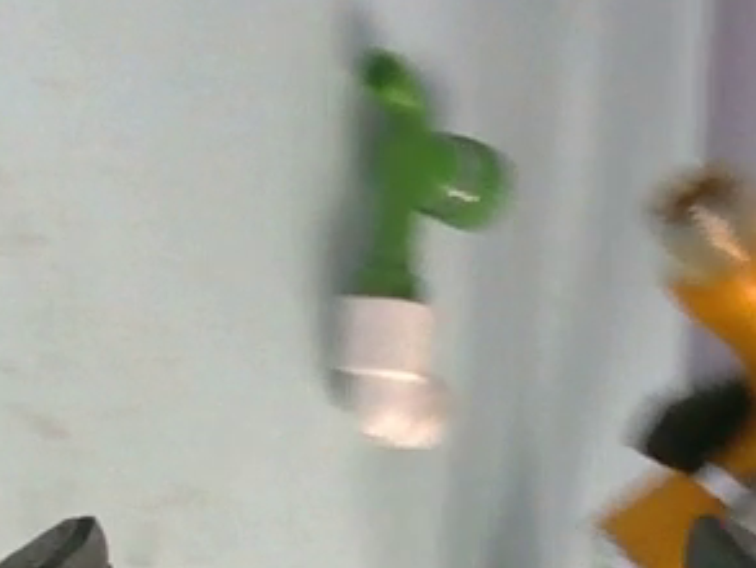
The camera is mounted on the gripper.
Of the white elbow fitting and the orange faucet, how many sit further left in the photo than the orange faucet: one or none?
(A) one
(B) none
(A) one
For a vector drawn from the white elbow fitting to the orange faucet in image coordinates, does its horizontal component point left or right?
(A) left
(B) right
(B) right
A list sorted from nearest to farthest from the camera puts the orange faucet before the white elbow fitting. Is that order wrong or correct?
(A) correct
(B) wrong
(A) correct
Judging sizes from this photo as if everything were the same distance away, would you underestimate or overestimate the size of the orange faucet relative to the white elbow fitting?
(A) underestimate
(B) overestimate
(B) overestimate
